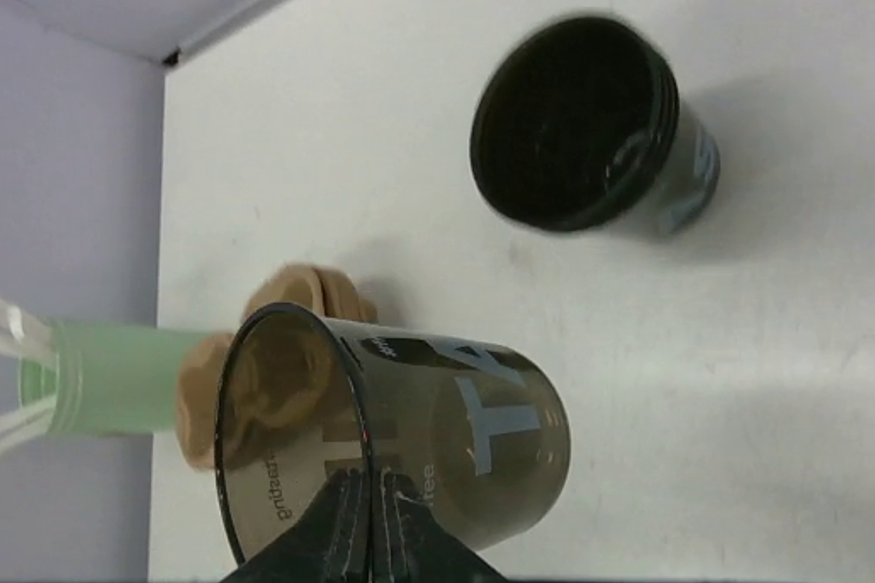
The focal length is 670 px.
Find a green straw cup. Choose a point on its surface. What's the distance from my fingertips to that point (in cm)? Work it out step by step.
Where the fingertips would meet: at (362, 456), depth ≈ 14.9 cm
Green straw cup: at (112, 383), depth ≈ 59.0 cm
Forward = object depth - fingertip depth = 59.0 - 14.9 = 44.1 cm
Right of the fingertips ≈ -22.9 cm
Down from the fingertips ≈ -0.8 cm
Straight-line distance = sqrt(forward^2 + right^2 + down^2) = sqrt(44.1^2 + (-22.9)^2 + (-0.8)^2) = 49.7 cm
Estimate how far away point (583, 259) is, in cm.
38.7
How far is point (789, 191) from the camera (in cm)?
31.2
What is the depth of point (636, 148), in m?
0.329
